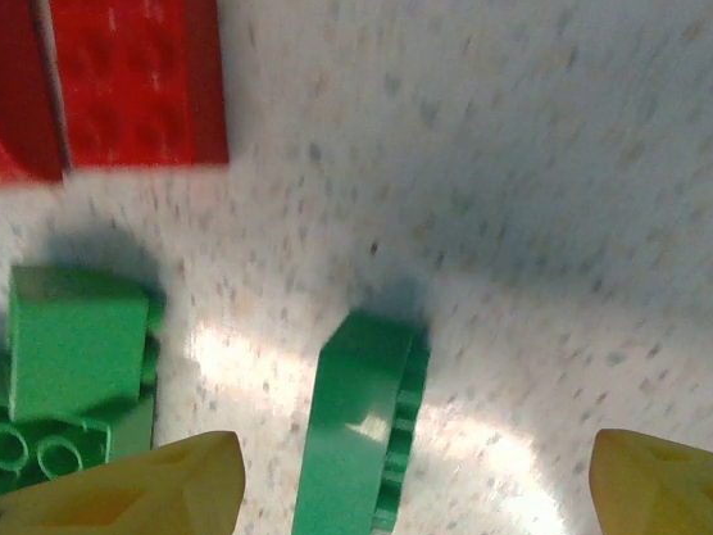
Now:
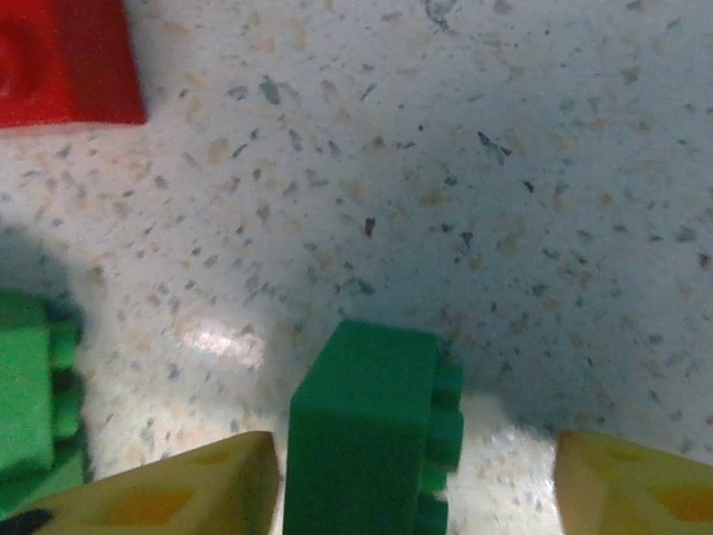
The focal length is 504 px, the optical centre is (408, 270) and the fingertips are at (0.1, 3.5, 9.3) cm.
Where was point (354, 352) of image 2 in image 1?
[354, 338]
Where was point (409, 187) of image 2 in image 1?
[403, 223]
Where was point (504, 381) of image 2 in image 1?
[460, 362]
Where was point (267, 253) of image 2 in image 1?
[302, 261]
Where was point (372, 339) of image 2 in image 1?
[367, 329]
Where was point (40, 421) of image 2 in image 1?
[134, 368]
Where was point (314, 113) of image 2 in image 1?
[343, 168]
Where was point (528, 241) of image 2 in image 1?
[483, 264]
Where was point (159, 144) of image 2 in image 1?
[235, 182]
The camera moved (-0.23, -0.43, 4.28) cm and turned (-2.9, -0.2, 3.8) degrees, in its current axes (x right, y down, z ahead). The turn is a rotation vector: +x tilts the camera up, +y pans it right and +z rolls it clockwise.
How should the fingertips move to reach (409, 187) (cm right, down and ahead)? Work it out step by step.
In image 1: (403, 223)
Lens distortion: small, but there's too little parallax to triangulate reliably
Estimated depth: about 9.0 cm
Right of the camera = (x - centre x) * depth / focal length = (409 - 408) * 9.0 / 504 = 0.0 cm
Down from the camera = (y - centre y) * depth / focal length = (187 - 270) * 9.0 / 504 = -1.5 cm
From the fingertips = (right, down, depth) - fingertips = (0.0, -1.5, 9.0) - (0.1, 3.5, 9.3) = (-0.1, -5.0, -0.3) cm
Between the fingers? no
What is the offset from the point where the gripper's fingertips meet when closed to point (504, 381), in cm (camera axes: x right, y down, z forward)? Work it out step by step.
In image 1: (460, 362)
Lens distortion: small
Corrected for the turn = (460, 362) rotated by (2.9, 0.2, -3.8) degrees = (466, 332)
Parallax in y = 332 - 381 = -49 px
Pixels from centre = 332 - 270 = 62 px
Depth = (focal length * move down - pixels from centre * move ahead) / parallax = (504 * (-0.43) - 62 * 4.28) / (-49) = (-216.72 - 265.36) / (-49) = -482.08 / (-49) = 9.8 cm
Right of the camera = (x - centre x) * depth / focal length = (504 - 408) * 9.8 / 504 = 1.9 cm
Down from the camera = (y - centre y) * depth / focal length = (381 - 270) * 9.8 / 504 = 2.2 cm
From the fingertips = (right, down, depth) - fingertips = (1.9, 2.2, 9.8) - (0.1, 3.5, 9.3) = (1.8, -1.3, 0.5) cm
Between the fingers? maybe
